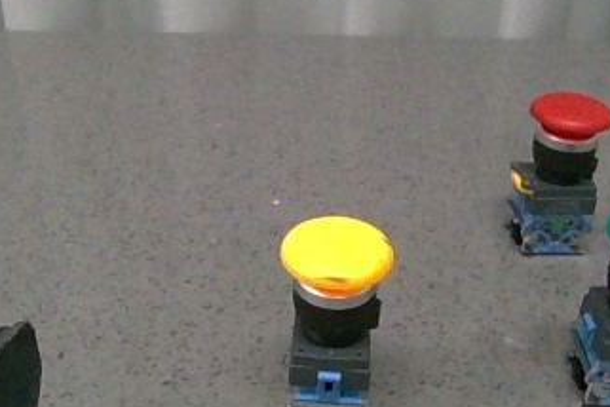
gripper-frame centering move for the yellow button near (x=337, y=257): right by 1 cm and down by 8 cm
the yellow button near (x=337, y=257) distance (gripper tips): 16 cm
